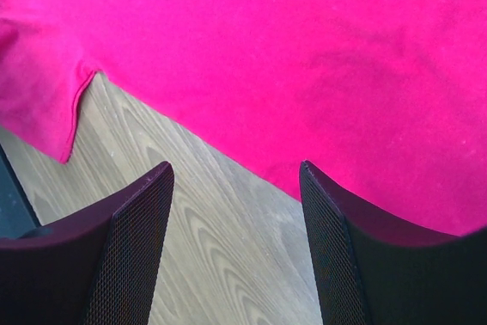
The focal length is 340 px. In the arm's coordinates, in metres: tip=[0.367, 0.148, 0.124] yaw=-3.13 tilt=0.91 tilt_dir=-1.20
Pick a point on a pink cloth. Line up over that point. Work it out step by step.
Pink cloth: pixel (350, 45)
Going straight down, the gripper lands at: (298, 146)
Gap right in the image ≈ 0.037 m
Gap up in the image ≈ 0.070 m
Image right, in the arm's axes = (cos(yaw), sin(yaw)) = (cos(-3.13), sin(-3.13)) = (-1.000, -0.012)
Image up, in the arm's axes = (-sin(yaw), cos(yaw)) = (0.012, -1.000)
Move = gap right × image right + gap up × image up = 0.037 × (-1.000, -0.012) + 0.070 × (0.012, -1.000) = (-0.036, -0.070) m
Target = tip + move = (0.367, 0.148) + (-0.036, -0.070) = (0.331, 0.078) m
Distance to move = √((-0.036)² + (-0.070)²) = 0.079 m
Lined up to begin with (within 0.02 m)? 0.079 ≥ 0.02, so no
